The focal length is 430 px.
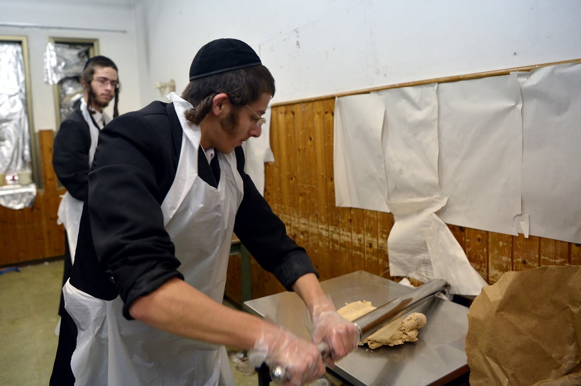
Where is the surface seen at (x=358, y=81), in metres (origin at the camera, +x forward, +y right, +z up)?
(2.17, 0.34, 0.56)

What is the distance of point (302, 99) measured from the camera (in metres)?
2.54

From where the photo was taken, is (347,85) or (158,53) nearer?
(347,85)

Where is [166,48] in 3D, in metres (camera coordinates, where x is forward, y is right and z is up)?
(4.30, -1.24, 1.45)

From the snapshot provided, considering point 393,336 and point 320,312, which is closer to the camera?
point 320,312

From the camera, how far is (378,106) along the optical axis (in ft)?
6.65

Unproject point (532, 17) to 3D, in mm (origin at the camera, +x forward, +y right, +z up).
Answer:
(1439, 811, 589)

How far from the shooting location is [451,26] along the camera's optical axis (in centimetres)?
170

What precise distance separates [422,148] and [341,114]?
0.55 m

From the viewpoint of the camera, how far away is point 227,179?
117 centimetres

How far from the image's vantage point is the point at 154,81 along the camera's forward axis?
15.5 ft

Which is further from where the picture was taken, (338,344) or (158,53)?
(158,53)

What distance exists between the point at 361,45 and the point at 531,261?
49.0 inches

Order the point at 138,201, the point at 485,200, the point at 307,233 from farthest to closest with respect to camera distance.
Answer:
the point at 307,233 → the point at 485,200 → the point at 138,201

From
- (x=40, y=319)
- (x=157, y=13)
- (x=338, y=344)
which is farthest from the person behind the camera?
(x=157, y=13)

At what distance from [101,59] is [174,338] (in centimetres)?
220

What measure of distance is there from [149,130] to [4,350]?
273cm

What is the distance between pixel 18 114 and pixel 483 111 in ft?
15.3

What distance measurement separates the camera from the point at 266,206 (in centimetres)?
131

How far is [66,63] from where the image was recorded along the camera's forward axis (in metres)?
4.76

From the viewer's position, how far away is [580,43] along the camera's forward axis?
133 centimetres

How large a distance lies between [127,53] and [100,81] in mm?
2694

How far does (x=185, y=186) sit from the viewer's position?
39.3 inches
